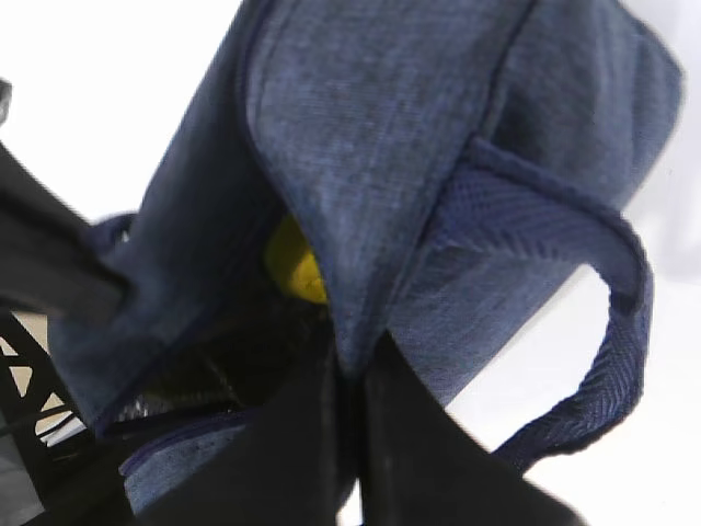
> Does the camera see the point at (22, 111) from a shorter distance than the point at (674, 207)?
Nope.
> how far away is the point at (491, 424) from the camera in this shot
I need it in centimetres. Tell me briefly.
30.4 cm.
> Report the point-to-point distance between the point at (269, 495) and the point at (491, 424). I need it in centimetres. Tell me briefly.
Best guess: 26.9 cm.
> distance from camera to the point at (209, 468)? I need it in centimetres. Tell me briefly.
Close to 6.7 cm.
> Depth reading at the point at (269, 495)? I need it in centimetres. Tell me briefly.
Estimated at 6.0 cm.
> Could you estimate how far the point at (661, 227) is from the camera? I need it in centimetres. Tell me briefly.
Maybe 27.2 cm.
